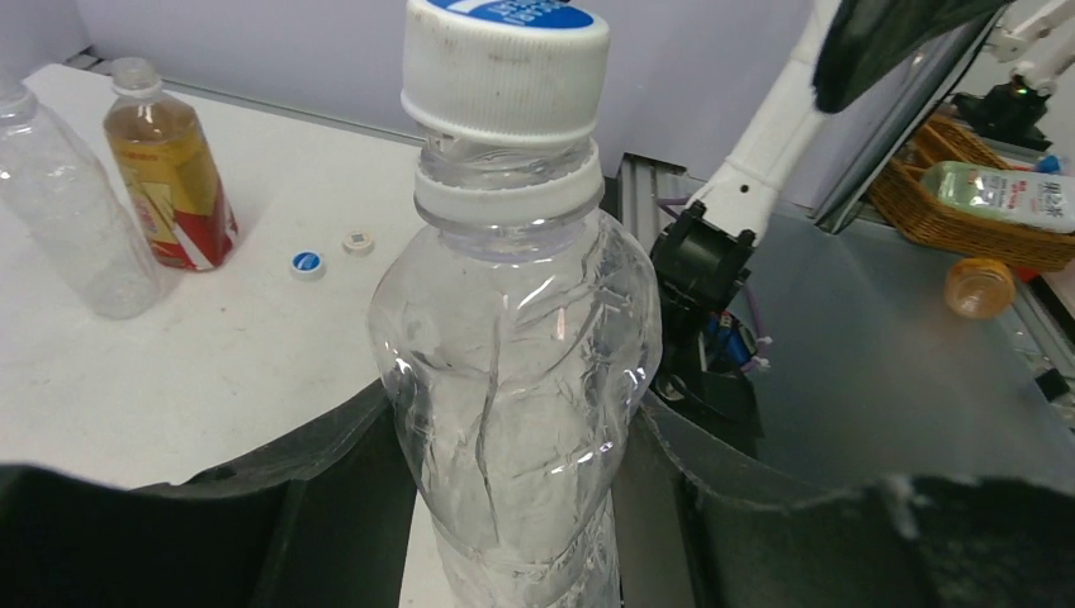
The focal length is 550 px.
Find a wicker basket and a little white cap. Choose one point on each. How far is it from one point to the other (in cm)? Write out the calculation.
Wicker basket: at (931, 222), depth: about 74.7 cm
Little white cap: at (505, 60), depth: about 6.8 cm
Offset in the image plane: about 55.7 cm
Depth offset = 74.7 - 6.8 = 67.9 cm
Distance = sqrt(offset in the image plane^2 + depth offset^2) = sqrt(55.7^2 + 67.9^2) = 87.8 cm
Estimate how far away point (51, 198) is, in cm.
36.2
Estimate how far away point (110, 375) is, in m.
0.43
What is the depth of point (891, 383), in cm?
59.6
